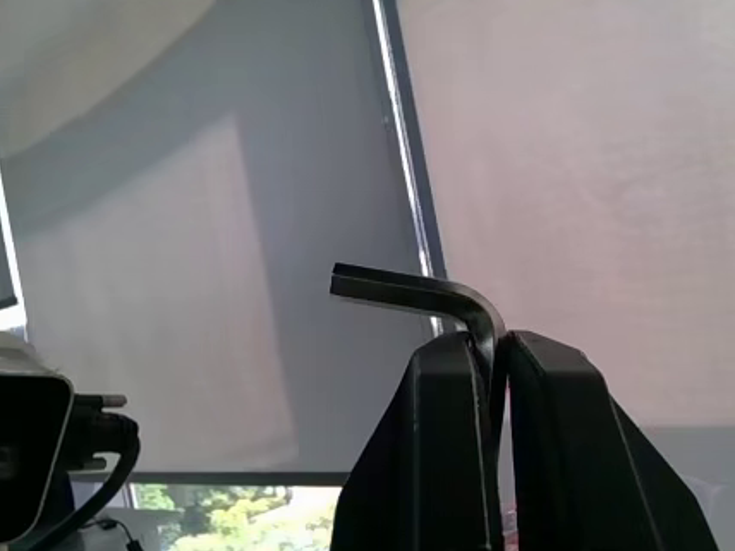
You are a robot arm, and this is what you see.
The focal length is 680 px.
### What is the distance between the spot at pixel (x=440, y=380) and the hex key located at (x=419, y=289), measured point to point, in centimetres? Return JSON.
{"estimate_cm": 3.1}

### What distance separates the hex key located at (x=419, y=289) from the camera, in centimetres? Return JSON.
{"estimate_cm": 10.5}

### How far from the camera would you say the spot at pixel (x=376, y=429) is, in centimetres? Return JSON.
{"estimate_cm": 7.5}

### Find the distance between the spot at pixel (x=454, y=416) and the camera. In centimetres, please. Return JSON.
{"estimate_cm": 7.0}

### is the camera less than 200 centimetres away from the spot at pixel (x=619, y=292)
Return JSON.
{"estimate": true}

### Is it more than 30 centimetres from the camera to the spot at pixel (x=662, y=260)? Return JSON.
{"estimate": true}

